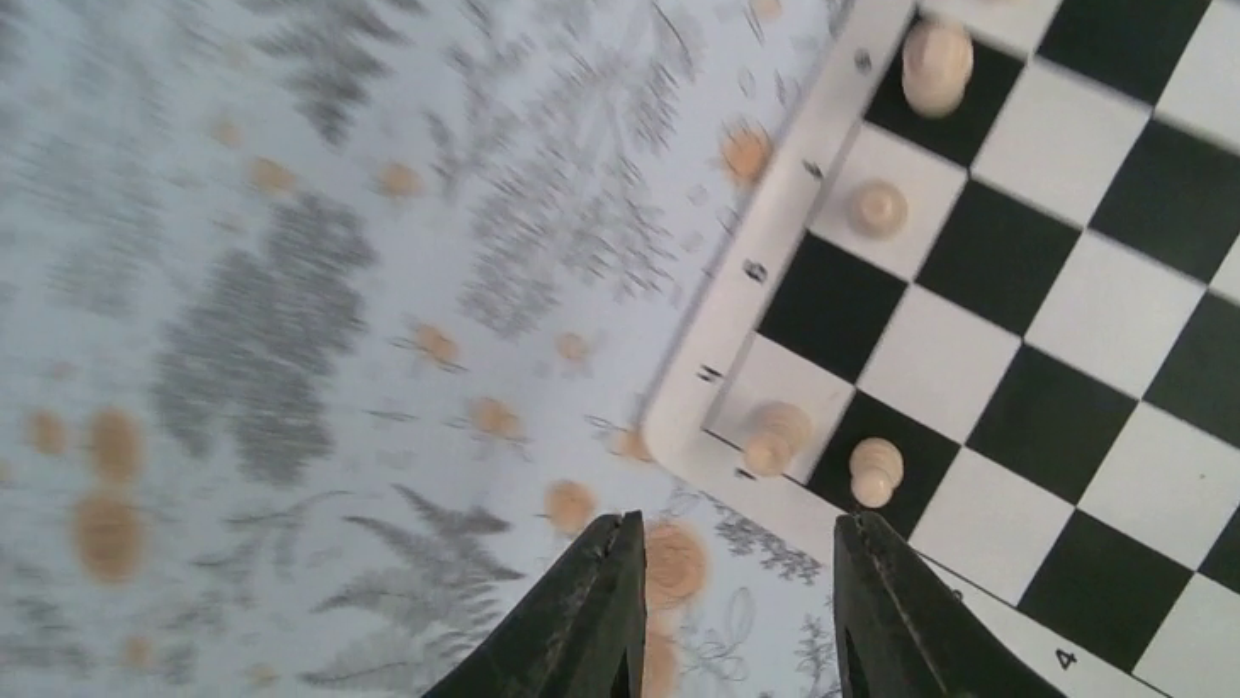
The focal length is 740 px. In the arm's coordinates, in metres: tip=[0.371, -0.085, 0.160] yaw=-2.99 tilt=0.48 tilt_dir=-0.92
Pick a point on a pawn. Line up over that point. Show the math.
Pawn: pixel (782, 422)
Spot straight below the gripper: (848, 385)
Gap right in the picture ~ -0.020 m
Gap up in the picture ~ -0.010 m
Picture right, in the arm's axes = (cos(yaw), sin(yaw)) = (cos(-2.99), sin(-2.99)) = (-0.989, -0.151)
Picture up, in the arm's axes = (-sin(yaw), cos(yaw)) = (0.151, -0.989)
Move = gap right * picture right + gap up * picture up = -0.020 * (-0.989, -0.151) + (-0.010) * (0.151, -0.989) = (0.018, 0.013) m
Target = tip + move = (0.371, -0.085) + (0.018, 0.013) = (0.389, -0.072) m
Distance to move = sqrt(0.018**2 + 0.013**2) = 0.022 m
Lined up before the move (within 0.02 m)? 0.022 >= 0.02, so no
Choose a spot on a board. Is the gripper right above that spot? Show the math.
Board: pixel (1127, 342)
Spot straight below the gripper: (848, 385)
Gap right in the picture ~ 0.082 m
Gap up in the picture ~ 0.014 m
Picture right, in the arm's axes = (cos(yaw), sin(yaw)) = (cos(-2.99), sin(-2.99)) = (-0.989, -0.151)
Picture up, in the arm's axes = (-sin(yaw), cos(yaw)) = (0.151, -0.989)
Move = gap right * picture right + gap up * picture up = 0.082 * (-0.989, -0.151) + 0.014 * (0.151, -0.989) = (-0.079, -0.026) m
Target = tip + move = (0.371, -0.085) + (-0.079, -0.026) = (0.292, -0.111) m
Distance to move = sqrt((-0.079)**2 + (-0.026)**2) = 0.083 m
Lined up (within 0.02 m)? 0.083 >= 0.02, so no
